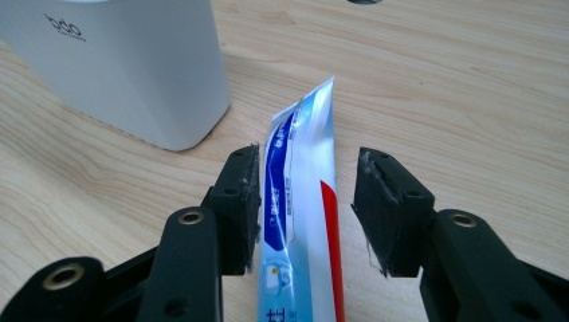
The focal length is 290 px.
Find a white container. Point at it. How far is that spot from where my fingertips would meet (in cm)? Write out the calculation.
Where the fingertips would meet: pixel (307, 177), depth ≈ 11.2 cm
White container: pixel (124, 55), depth ≈ 14.0 cm
Forward = object depth - fingertip depth = 14.0 - 11.2 = 2.8 cm
Right of the fingertips ≈ -8.6 cm
Down from the fingertips ≈ -5.7 cm
Total distance = √(forward² + right² + down²) = √(2.8² + (-8.6)² + (-5.7)²) = 10.7 cm
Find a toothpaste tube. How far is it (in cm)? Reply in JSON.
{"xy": [301, 291], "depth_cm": 12.2}
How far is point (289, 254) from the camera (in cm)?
13.1
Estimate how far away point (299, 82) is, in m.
0.250
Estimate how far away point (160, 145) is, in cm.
20.6
